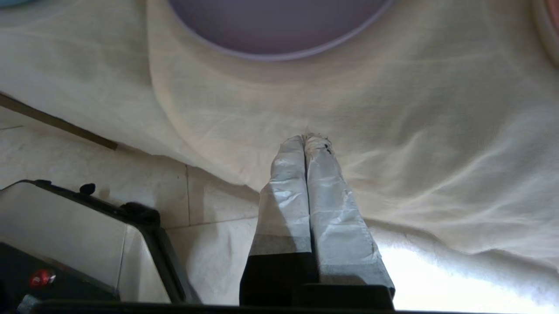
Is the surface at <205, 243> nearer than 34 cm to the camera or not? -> Nope
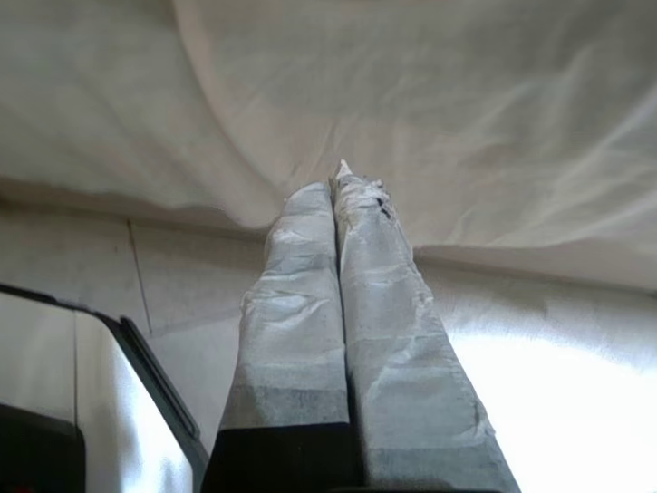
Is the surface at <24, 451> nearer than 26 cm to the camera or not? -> Nope
